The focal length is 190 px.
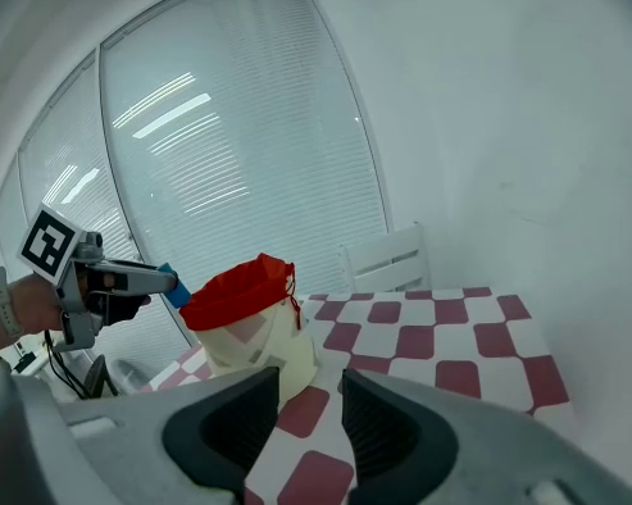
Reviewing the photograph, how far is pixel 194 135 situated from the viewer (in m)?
0.653

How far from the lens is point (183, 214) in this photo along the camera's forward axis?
2.370ft

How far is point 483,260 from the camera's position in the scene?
0.611 metres

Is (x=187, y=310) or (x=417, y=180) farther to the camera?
(x=417, y=180)

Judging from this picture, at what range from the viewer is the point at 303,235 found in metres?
0.777

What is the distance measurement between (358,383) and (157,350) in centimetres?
130.8

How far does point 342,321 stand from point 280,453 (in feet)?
0.982

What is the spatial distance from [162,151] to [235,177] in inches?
14.31

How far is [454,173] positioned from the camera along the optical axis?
654 mm

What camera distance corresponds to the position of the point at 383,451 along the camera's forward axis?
5.6 centimetres

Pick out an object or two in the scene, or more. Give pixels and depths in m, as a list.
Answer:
- red-lined container (258, 337): 0.226 m

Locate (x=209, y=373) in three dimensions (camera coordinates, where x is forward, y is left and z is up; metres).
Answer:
(0.352, 0.242, -0.269)

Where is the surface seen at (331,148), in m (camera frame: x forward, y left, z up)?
(0.705, -0.059, 0.399)

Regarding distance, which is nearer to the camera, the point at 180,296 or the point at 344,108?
the point at 180,296

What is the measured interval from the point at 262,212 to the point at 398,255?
0.570m

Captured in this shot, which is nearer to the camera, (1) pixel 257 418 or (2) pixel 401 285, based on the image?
(1) pixel 257 418

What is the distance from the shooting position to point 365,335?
0.364 meters

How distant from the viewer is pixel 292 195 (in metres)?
0.740
